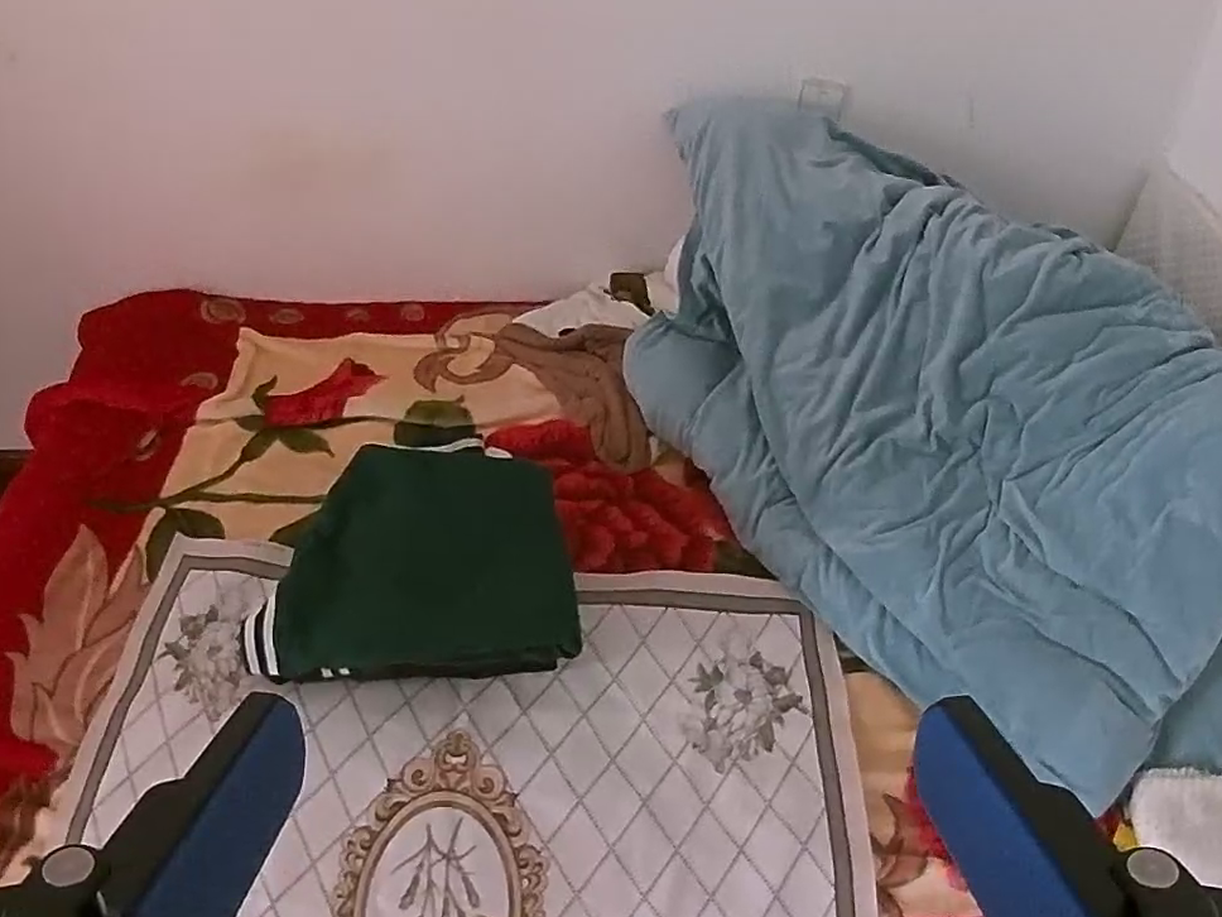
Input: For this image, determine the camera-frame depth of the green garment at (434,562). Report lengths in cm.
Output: Roughly 98.7 centimetres
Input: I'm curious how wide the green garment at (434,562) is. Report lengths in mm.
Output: Roughly 368 millimetres
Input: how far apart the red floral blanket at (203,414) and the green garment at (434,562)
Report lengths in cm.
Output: Roughly 68.5 centimetres
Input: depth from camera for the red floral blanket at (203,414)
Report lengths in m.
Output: Roughly 1.336 metres
